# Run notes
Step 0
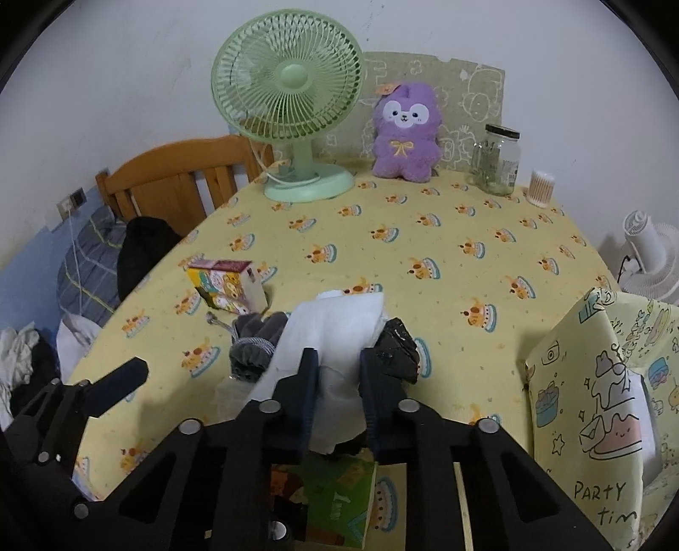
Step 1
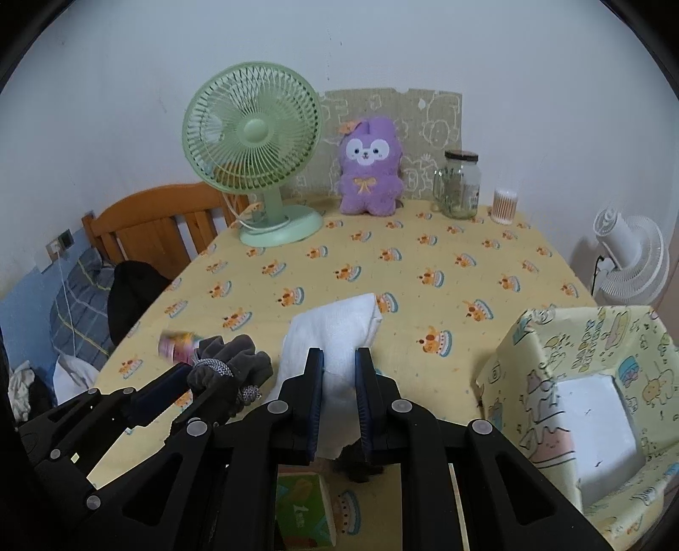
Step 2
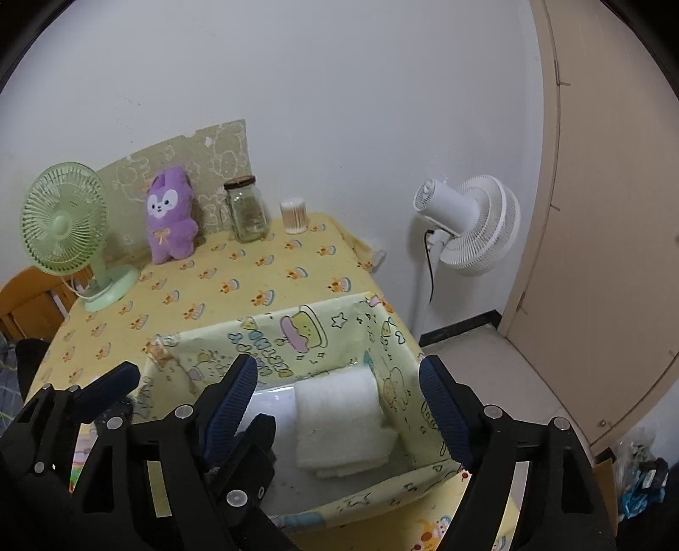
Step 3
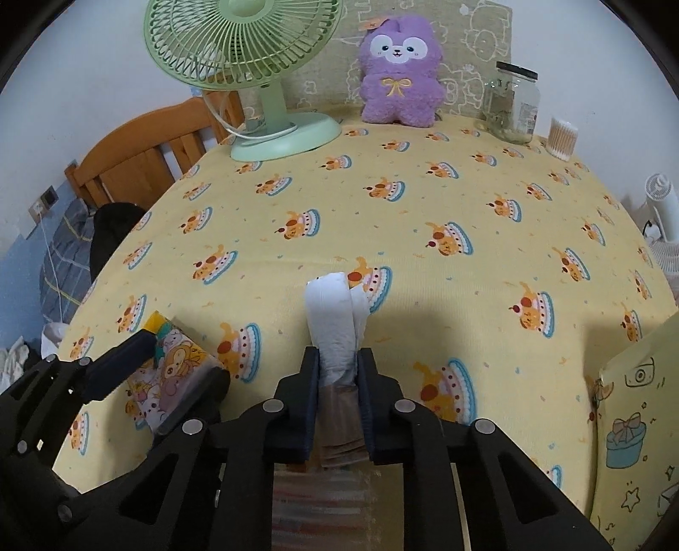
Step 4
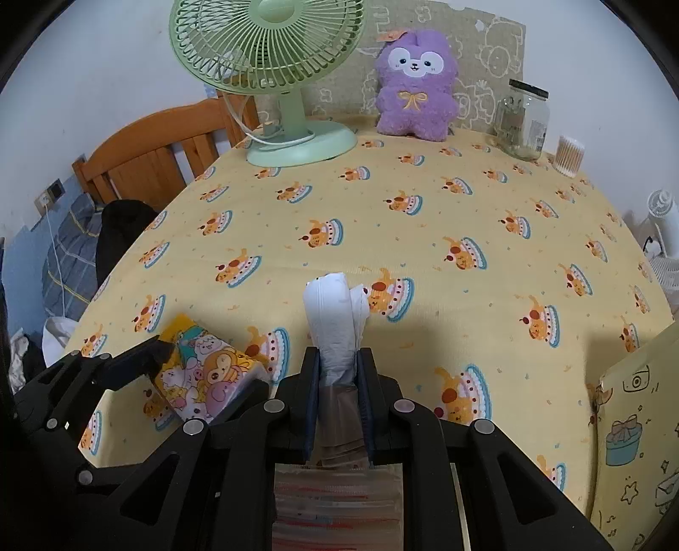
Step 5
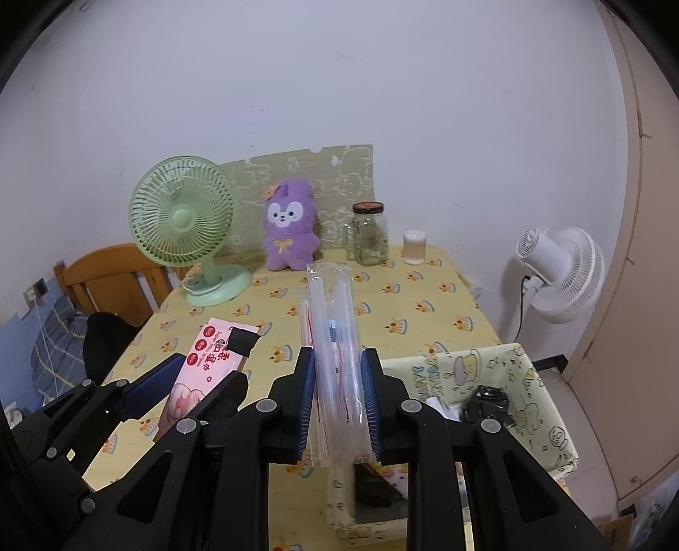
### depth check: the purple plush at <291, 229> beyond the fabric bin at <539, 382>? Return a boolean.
True

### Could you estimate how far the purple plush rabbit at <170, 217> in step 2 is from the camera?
18.7 inches.

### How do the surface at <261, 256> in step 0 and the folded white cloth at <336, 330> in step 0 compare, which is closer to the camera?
The folded white cloth at <336, 330> in step 0.

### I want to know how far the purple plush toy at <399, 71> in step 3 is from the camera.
10.9 inches.

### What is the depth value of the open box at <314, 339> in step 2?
8.5 inches.

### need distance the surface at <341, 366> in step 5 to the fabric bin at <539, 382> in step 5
8.0 inches.

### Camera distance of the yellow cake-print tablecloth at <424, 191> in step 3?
8.6 inches.

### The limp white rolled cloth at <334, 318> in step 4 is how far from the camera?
4.8 inches.

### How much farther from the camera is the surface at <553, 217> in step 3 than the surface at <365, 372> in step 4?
3.5 inches.

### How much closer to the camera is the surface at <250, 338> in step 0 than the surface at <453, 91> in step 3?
7.0 inches.

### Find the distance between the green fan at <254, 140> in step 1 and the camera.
12.1 inches.

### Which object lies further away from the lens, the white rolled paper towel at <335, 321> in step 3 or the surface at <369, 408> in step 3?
The white rolled paper towel at <335, 321> in step 3.

